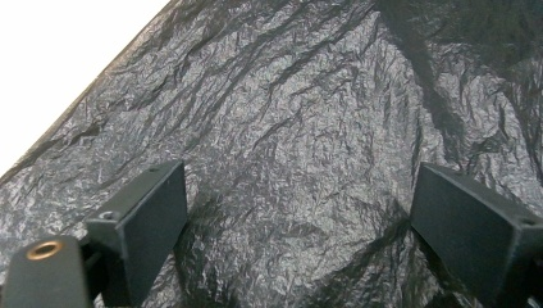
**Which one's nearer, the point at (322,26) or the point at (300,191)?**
the point at (300,191)

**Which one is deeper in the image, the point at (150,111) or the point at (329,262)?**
the point at (150,111)

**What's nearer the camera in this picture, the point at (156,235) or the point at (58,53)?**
the point at (156,235)

